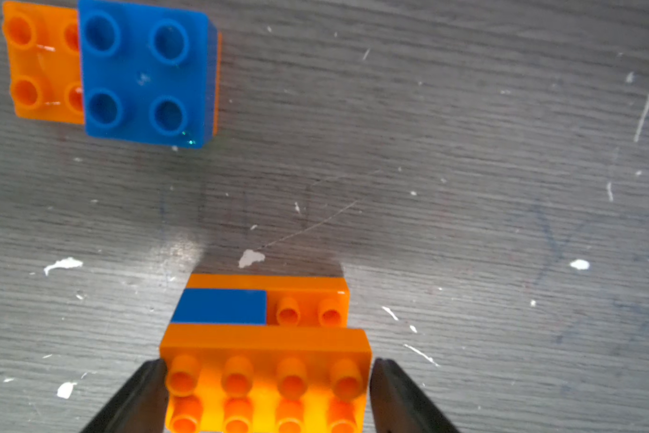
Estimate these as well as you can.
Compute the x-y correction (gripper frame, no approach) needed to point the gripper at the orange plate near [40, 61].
Shift 7.4 cm left and 7.8 cm up.
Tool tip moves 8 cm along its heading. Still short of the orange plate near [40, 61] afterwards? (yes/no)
No.
